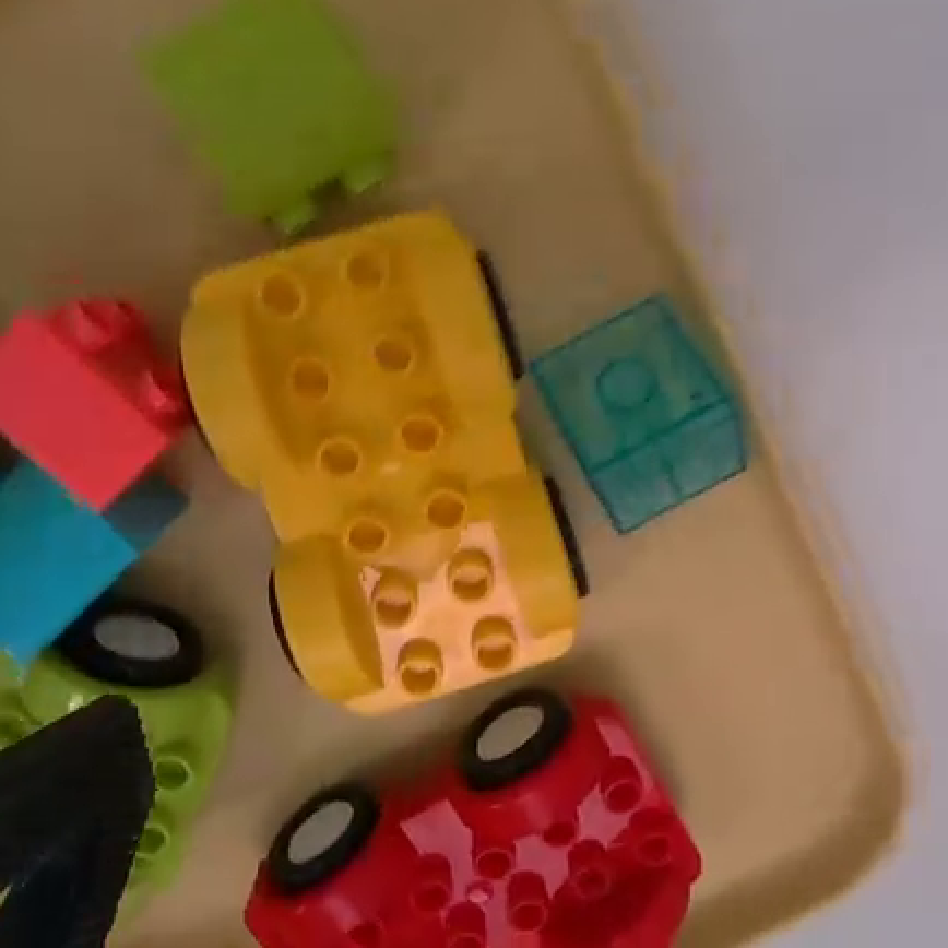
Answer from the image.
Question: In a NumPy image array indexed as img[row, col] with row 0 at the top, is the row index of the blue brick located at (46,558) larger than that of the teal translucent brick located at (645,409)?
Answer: yes

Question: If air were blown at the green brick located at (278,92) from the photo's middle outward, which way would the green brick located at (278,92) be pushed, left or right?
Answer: left

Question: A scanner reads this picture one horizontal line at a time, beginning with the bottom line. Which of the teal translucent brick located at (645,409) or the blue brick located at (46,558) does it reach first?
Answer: the blue brick

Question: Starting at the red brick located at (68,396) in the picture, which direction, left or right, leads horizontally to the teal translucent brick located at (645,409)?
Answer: right

